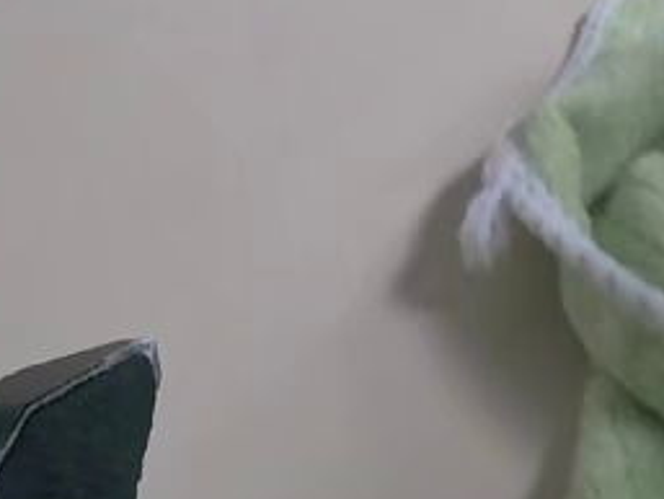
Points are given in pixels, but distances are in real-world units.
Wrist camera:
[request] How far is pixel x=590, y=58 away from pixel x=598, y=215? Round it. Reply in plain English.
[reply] Pixel x=590, y=58 and pixel x=598, y=215 sit about 4 inches from each other.
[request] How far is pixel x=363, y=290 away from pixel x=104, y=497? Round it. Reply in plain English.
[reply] Pixel x=363, y=290 and pixel x=104, y=497 sit about 8 inches from each other.
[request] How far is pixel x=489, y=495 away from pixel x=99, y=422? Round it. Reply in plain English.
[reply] Pixel x=489, y=495 and pixel x=99, y=422 sit about 6 inches from each other.
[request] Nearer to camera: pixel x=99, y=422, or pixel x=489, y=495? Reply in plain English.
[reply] Measured from the camera, the closer of pixel x=99, y=422 and pixel x=489, y=495 is pixel x=99, y=422.
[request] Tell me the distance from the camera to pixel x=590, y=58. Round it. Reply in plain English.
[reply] Measured from the camera, pixel x=590, y=58 is 15 inches away.
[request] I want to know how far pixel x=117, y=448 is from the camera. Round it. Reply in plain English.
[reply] In this image, the depth of pixel x=117, y=448 is roughly 4 inches.
